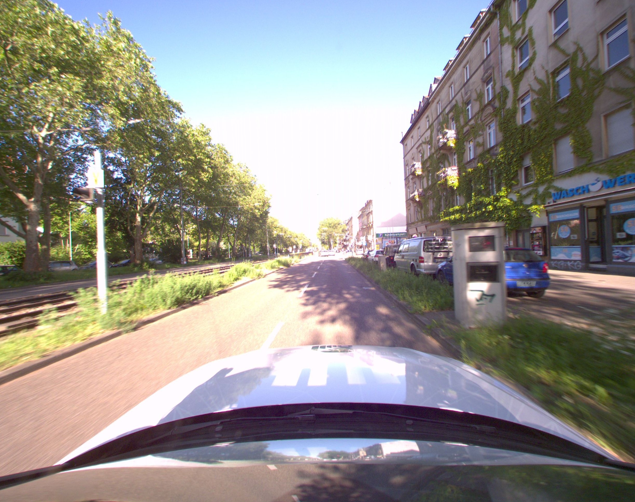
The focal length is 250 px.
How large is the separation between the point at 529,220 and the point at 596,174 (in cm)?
407

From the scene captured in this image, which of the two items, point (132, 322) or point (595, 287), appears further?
point (595, 287)

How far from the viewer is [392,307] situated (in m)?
6.67

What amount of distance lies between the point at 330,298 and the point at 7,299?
528 inches

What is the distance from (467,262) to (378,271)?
29.4 feet

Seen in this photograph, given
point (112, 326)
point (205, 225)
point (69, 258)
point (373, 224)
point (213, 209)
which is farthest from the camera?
point (373, 224)

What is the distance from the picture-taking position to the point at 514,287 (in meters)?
6.35

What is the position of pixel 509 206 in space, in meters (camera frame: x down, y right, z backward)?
(-2.94, 12.84, -16.15)

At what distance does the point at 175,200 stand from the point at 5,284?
82.1 feet

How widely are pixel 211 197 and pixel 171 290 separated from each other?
25.8 metres

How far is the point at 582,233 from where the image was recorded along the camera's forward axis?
11661mm

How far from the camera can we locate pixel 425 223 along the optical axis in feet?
100

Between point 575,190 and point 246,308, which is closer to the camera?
point 246,308

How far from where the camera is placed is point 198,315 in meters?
6.17

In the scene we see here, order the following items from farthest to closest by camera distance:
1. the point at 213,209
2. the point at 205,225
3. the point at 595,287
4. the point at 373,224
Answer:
the point at 373,224, the point at 205,225, the point at 213,209, the point at 595,287

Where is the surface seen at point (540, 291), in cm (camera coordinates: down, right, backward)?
(110, 611, -662)

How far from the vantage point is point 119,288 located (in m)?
13.7

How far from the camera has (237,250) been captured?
231 feet

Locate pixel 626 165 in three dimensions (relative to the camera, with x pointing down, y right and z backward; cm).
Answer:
(-344, 1265, -968)

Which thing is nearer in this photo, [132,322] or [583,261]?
[132,322]

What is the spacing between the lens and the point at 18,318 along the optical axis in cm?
706

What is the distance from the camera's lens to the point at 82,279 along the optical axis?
20.5 metres

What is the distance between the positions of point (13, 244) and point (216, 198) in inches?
929
